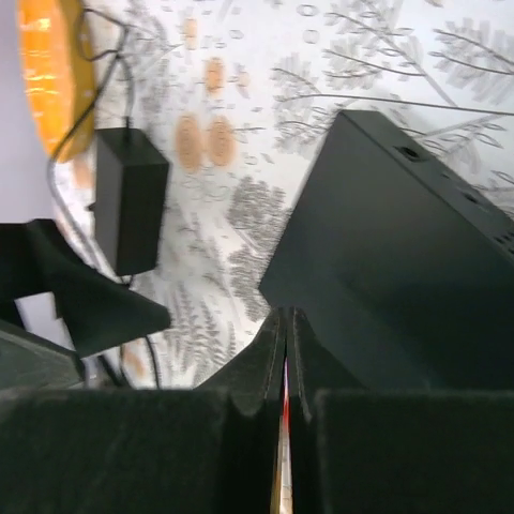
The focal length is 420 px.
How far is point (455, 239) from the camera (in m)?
0.13
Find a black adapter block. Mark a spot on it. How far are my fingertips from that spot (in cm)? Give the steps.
Where the fingertips would meet: pixel (287, 316), depth ≈ 14.9 cm
Black adapter block: pixel (133, 170), depth ≈ 29.4 cm
Ahead = object depth - fingertip depth = 29.4 - 14.9 = 14.5 cm
Right of the fingertips ≈ -11.0 cm
Down from the fingertips ≈ -8.3 cm
Straight-line distance = √(ahead² + right² + down²) = √(14.5² + (-11.0)² + (-8.3)²) = 20.0 cm
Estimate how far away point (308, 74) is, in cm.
19.2
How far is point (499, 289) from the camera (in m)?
0.12
